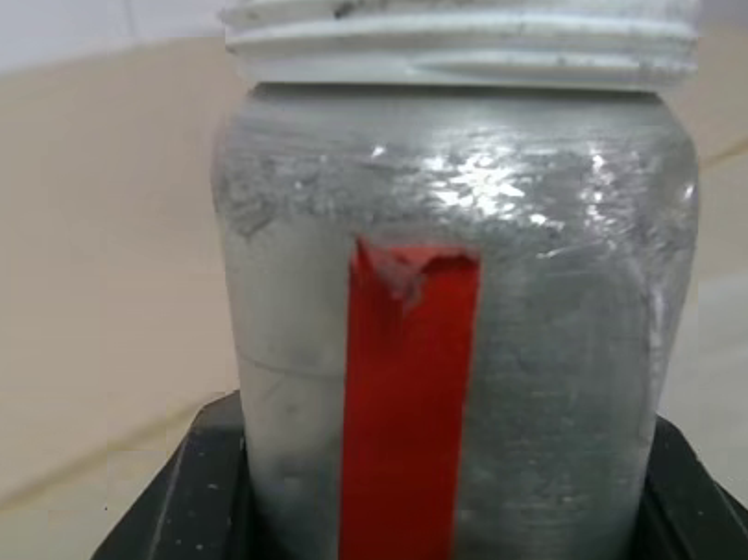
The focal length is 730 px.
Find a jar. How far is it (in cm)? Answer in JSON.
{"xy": [455, 400], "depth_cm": 5.7}
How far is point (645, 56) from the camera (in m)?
0.06
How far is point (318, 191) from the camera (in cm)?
5.8
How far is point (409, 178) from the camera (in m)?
0.06
